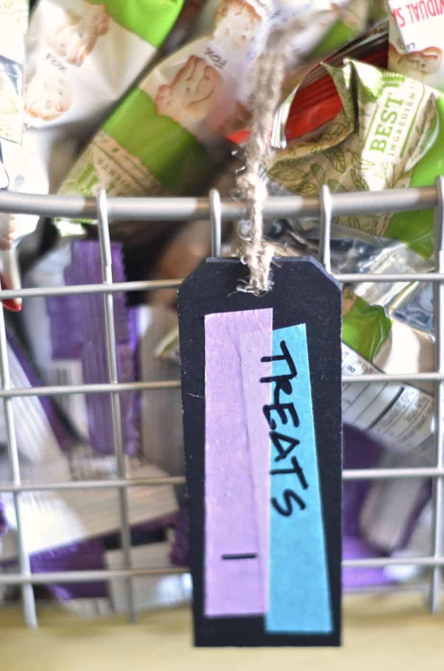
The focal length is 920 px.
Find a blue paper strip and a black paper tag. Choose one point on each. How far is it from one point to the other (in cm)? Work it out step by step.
Blue paper strip: at (296, 496), depth ≈ 29.2 cm
Black paper tag: at (264, 454), depth ≈ 28.9 cm
Offset in the image plane ≈ 1.7 cm
Depth offset = 29.2 - 28.9 = 0.3 cm
Total distance = √(offset in the image plane² + depth offset²) = √(1.7² + 0.3²) = 1.7 cm
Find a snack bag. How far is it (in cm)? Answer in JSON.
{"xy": [386, 356], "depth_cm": 30.7}
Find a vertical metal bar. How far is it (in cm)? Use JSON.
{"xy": [117, 397], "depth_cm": 29.9}
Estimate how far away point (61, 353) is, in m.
0.334
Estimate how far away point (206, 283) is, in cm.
27.4
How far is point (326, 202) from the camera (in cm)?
27.2
